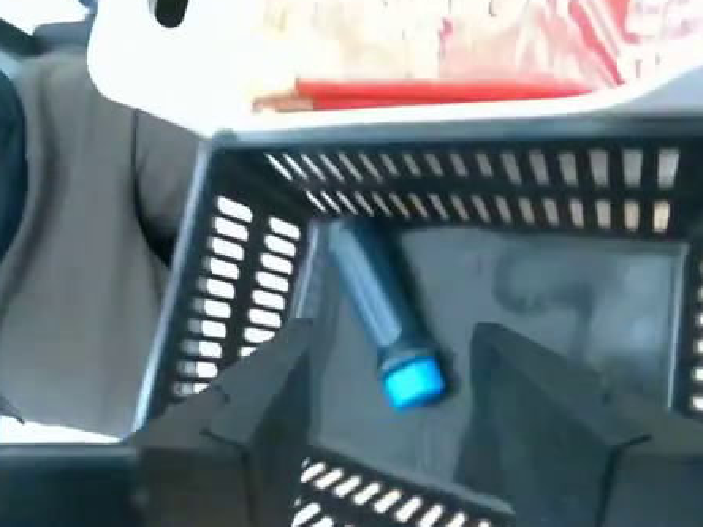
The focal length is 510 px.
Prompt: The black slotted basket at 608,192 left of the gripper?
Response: No

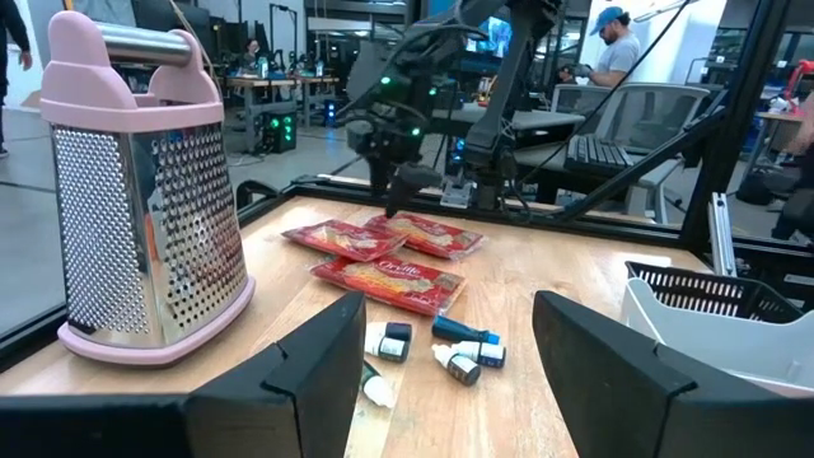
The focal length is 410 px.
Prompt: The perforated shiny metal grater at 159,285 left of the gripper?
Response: Yes

